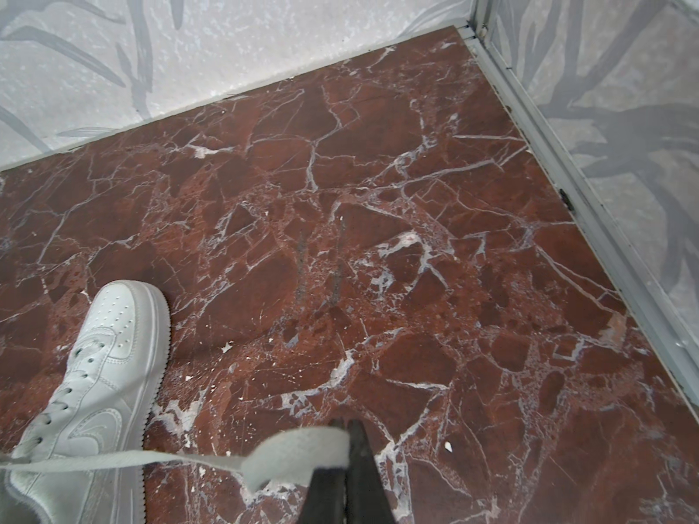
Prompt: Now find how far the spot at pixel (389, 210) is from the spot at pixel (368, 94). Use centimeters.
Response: About 19.8 cm.

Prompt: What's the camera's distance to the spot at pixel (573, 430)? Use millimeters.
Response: Roughly 258 mm.

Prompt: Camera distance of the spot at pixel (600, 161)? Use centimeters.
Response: 37.0 cm, roughly.

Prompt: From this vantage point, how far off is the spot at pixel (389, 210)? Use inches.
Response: Close to 14.5 in.

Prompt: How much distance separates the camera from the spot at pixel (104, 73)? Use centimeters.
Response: 46.6 cm, roughly.

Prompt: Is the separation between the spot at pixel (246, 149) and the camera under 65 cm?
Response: Yes.

